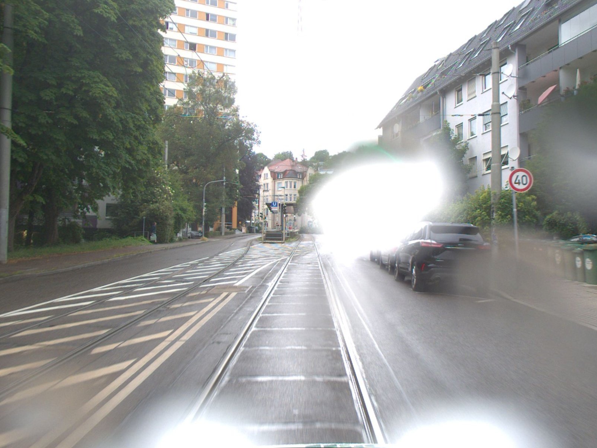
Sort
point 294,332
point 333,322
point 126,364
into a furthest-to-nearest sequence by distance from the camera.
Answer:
point 333,322 → point 294,332 → point 126,364

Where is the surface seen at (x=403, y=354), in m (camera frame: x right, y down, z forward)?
(1.30, 1.54, 7.43)

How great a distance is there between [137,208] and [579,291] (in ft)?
140

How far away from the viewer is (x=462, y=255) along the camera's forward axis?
14.2 meters

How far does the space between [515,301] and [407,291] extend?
256 cm

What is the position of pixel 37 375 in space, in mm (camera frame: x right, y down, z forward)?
(-2796, 1541, 6584)

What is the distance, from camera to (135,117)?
28.0m

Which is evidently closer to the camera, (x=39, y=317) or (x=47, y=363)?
(x=47, y=363)

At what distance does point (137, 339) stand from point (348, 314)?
397cm

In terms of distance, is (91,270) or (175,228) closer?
(91,270)

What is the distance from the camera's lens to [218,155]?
7510 cm

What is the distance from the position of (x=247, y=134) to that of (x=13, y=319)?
64.4 metres

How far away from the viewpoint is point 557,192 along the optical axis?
75.6ft

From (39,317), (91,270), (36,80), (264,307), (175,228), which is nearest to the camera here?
(39,317)

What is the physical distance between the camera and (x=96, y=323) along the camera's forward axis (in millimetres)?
9969

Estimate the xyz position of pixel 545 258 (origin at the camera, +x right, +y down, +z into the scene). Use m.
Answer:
(7.91, 1.04, 19.02)

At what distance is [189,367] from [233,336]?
1728 millimetres

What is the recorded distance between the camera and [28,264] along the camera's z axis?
77.7 ft

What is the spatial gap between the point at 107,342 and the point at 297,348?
2696 millimetres

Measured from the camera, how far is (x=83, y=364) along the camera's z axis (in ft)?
23.1

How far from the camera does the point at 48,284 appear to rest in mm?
16813

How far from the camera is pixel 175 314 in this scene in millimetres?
10766
